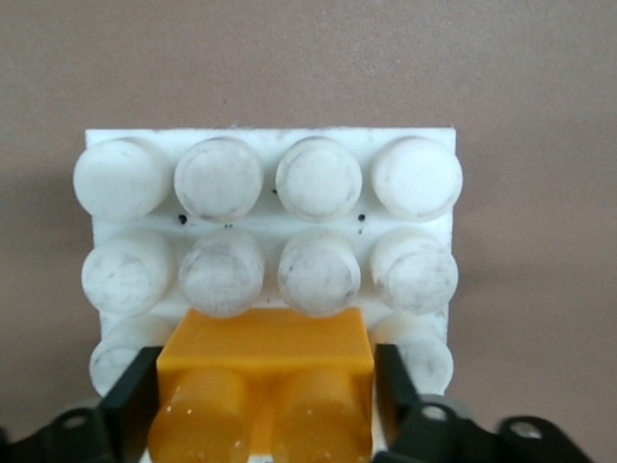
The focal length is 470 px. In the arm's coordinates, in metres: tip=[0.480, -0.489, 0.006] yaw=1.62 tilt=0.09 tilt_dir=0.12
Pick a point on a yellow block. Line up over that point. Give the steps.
Yellow block: at (263, 381)
Spot straight below the gripper: (271, 363)
Error right in the picture ≈ 0.001 m
Error up in the picture ≈ 0.013 m, ignoring height (the point only appears below the landing spot because of the viewpoint)
Picture right, in the arm's axes = (cos(yaw), sin(yaw)) = (cos(1.62), sin(1.62)) = (-0.049, 0.999)
Picture up, in the arm's axes = (-sin(yaw), cos(yaw)) = (-0.999, -0.049)
Move = error right × picture right + error up × picture up = 0.001 × (-0.049, 0.999) + 0.013 × (-0.999, -0.049) = (-0.013, 0.000) m
New position = tip + move = (0.480, -0.489) + (-0.013, 0.000) = (0.467, -0.489) m
Length of the move = √((-0.013)² + 0.000²) = 0.013 m
Lined up already (within 0.02 m)? 0.013 < 0.02, so yes
